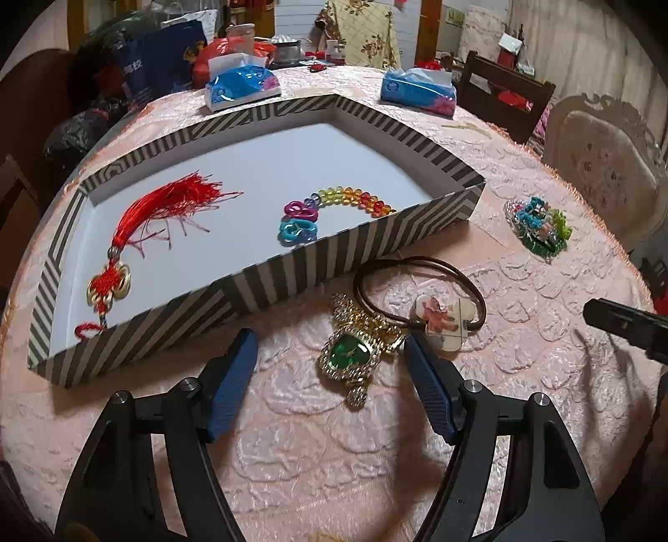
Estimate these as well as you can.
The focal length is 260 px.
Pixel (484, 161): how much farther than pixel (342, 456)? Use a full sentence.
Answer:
Pixel (484, 161) is farther from the camera than pixel (342, 456) by 16.3 centimeters.
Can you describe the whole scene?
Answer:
A gripper reaches over a table with a textured pink cloth, where a shallow striped box holds a red tasseled ornament and a colorful beaded bracelet. More trinkets lie on the cloth outside the box, and two blue packs sit behind it. Chairs, bags and other household clutter fill the background.
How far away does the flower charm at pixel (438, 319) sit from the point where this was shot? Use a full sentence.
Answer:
The flower charm at pixel (438, 319) appears at a camera distance of 12.4 centimeters.
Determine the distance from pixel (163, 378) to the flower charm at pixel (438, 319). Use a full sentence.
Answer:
The actual distance between pixel (163, 378) and the flower charm at pixel (438, 319) is close to 14.7 centimeters.
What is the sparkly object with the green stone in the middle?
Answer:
It is a gold-toned pendant with a chain.
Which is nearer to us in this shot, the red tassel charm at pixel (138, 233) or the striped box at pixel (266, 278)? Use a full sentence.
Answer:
Comparing the red tassel charm at pixel (138, 233) with the striped box at pixel (266, 278), the nearer to the camera is the striped box.
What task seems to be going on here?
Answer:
The gripper seems to be moving small pieces of jewelry and charms between the table and an open box.
